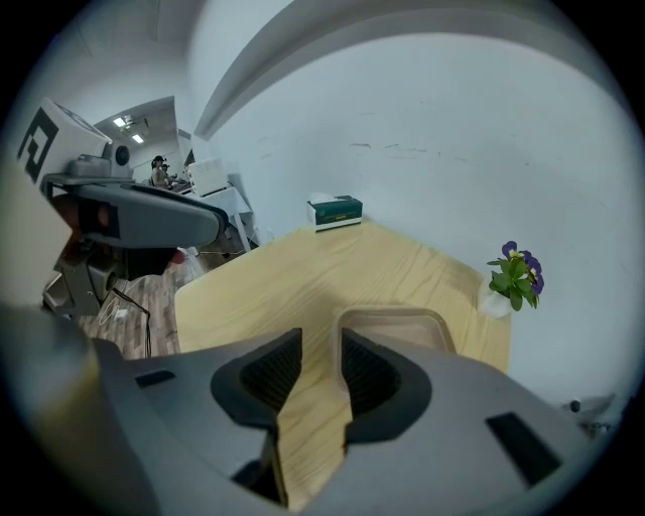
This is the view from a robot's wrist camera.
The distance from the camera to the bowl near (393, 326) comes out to 23 centimetres.
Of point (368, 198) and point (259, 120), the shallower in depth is point (368, 198).
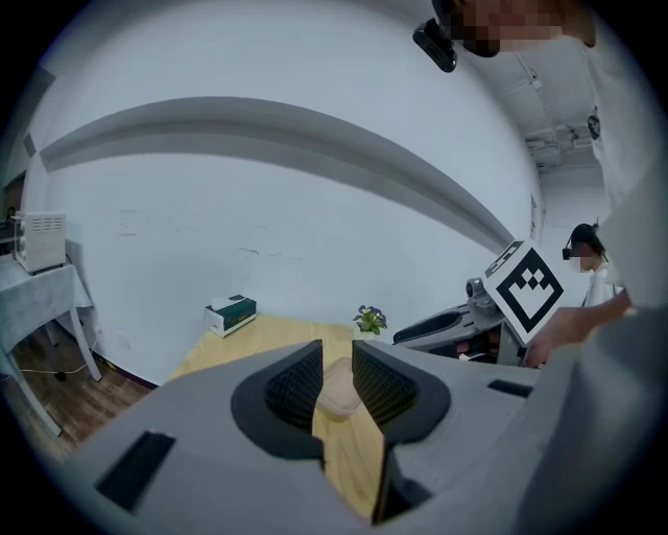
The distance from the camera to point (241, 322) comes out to 45 centimetres.
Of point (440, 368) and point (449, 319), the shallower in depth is point (440, 368).
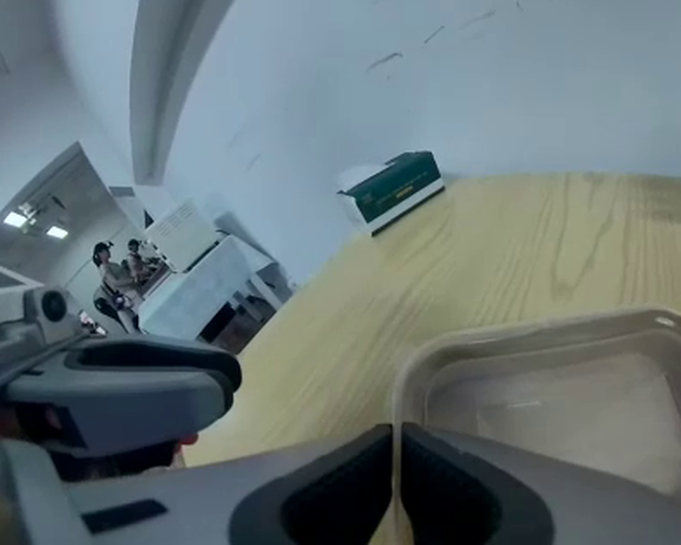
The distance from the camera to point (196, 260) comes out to 122 centimetres.
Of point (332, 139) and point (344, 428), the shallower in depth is point (344, 428).
